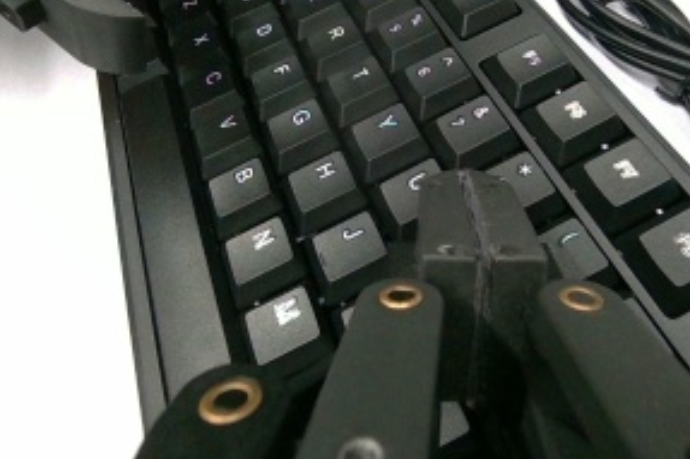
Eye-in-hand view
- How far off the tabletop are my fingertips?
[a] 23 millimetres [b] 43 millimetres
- [a]
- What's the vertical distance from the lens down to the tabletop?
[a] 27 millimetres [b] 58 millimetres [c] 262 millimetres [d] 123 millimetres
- [d]
